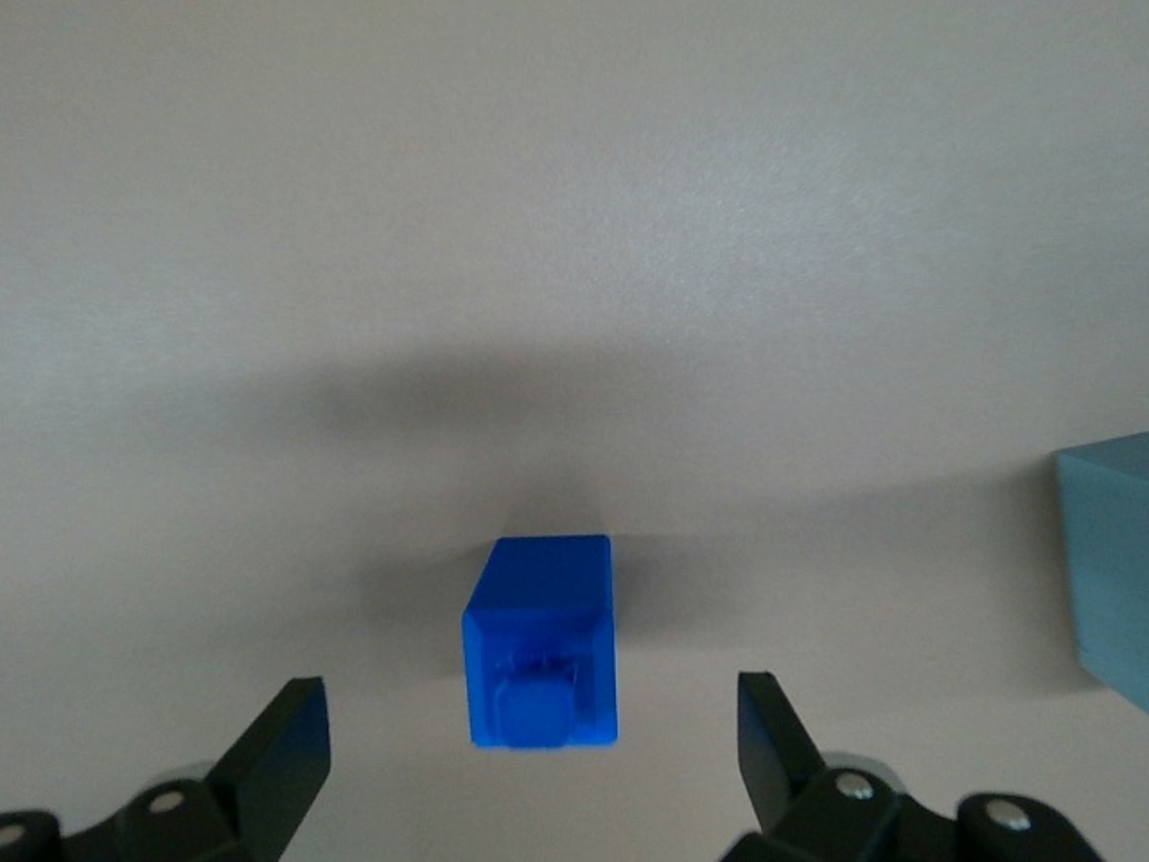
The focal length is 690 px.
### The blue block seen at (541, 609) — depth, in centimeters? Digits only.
19.5

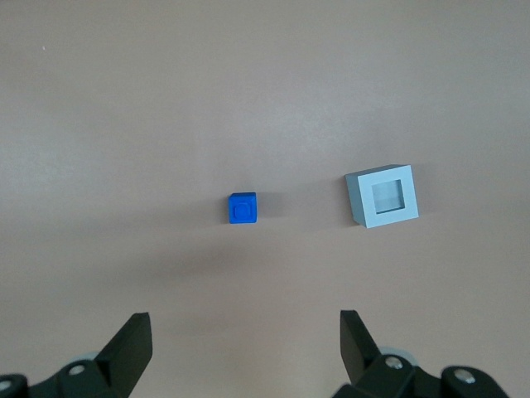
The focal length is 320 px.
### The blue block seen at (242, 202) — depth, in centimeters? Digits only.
53.3

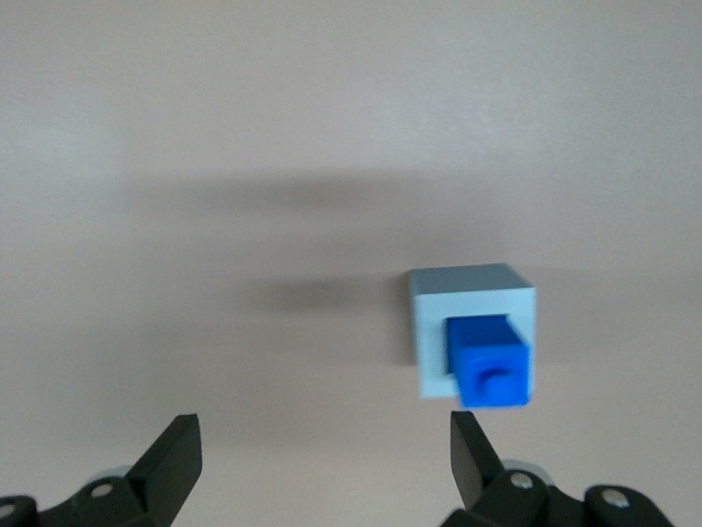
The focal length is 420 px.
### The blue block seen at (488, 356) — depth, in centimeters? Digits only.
29.9

